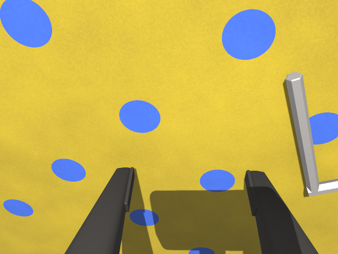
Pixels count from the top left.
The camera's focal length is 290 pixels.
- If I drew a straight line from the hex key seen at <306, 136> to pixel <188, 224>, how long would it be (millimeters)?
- around 88 mm
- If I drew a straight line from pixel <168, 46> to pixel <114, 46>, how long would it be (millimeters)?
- around 19 mm
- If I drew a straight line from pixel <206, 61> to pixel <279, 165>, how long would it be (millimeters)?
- around 64 mm
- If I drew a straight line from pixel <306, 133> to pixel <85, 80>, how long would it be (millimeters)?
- around 88 mm
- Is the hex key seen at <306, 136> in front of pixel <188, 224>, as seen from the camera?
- yes
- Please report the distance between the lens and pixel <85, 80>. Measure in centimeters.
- around 11 cm
